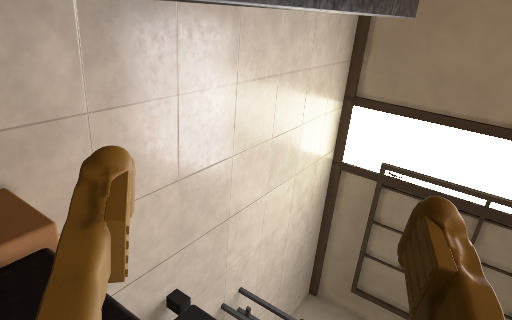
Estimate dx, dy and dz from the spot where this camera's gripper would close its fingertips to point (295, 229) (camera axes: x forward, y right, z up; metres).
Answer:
(4.082, 0.461, -0.807)

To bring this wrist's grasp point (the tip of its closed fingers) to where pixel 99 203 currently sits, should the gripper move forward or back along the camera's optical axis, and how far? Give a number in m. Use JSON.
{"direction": "back", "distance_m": 0.036}

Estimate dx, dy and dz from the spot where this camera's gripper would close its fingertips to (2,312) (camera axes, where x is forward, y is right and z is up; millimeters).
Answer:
(820, -687, -393)

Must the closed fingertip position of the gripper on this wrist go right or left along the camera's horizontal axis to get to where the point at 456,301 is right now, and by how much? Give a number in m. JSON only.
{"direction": "right", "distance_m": 0.046}

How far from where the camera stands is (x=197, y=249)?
2643mm

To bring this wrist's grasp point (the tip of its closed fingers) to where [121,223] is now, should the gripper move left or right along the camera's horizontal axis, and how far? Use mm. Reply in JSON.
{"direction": "left", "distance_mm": 42}

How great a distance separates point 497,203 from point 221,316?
2.992m

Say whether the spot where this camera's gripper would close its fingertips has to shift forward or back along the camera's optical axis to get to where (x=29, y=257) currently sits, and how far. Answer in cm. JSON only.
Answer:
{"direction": "forward", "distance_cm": 102.1}

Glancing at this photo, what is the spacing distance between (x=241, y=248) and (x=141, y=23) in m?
2.144

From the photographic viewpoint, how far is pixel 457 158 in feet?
12.435

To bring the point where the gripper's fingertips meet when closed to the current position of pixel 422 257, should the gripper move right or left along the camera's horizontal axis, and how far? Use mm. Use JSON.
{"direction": "right", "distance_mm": 46}

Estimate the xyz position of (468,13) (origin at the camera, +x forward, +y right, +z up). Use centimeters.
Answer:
(339.0, 202.4, 139.5)

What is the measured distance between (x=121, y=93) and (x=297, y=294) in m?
4.186

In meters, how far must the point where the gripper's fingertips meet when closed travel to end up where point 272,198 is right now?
3.338

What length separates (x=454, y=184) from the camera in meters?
3.842

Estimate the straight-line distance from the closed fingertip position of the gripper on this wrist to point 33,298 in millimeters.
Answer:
1141

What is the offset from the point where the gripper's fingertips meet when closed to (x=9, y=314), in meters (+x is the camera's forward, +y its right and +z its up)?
(0.816, -0.665, -0.396)

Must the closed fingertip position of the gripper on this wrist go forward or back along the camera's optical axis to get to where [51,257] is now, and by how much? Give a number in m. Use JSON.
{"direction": "forward", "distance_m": 1.029}

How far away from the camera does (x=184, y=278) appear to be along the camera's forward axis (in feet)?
8.576

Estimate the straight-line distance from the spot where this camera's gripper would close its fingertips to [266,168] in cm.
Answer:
303.5
